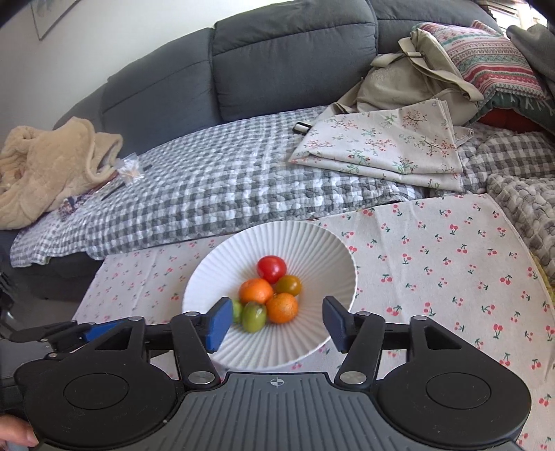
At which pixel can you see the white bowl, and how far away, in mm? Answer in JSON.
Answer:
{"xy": [278, 239], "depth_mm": 362}

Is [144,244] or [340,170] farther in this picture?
[144,244]

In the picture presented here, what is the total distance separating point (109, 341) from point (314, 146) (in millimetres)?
450

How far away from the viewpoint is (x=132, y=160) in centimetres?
62.4

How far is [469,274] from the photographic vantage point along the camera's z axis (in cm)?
25.3

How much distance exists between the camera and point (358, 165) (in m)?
0.406

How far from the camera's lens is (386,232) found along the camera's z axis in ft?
1.124

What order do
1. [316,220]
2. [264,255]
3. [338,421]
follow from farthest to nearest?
[316,220] → [264,255] → [338,421]

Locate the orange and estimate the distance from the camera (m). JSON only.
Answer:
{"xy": [256, 290], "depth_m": 0.296}

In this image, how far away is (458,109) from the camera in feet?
1.253

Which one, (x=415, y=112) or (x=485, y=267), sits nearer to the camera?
(x=485, y=267)

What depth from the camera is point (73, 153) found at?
2.721 feet

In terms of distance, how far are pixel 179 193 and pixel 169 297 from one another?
21.7 cm

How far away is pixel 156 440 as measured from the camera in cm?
3.5

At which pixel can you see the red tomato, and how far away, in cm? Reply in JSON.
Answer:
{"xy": [271, 269], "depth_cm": 31.9}

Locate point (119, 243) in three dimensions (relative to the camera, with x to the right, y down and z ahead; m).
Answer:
(-0.361, 0.008, 0.510)

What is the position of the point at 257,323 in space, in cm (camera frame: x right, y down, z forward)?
(-2.2, 9.0, 27.2)

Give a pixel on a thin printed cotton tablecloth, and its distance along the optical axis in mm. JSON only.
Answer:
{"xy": [451, 264], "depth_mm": 276}

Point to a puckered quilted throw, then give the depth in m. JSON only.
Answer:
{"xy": [215, 180], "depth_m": 0.481}

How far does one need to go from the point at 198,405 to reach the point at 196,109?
97.5 centimetres

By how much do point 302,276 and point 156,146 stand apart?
86.5 cm

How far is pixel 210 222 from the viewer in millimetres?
448

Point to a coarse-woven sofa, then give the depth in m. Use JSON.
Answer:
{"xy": [291, 52], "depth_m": 0.662}
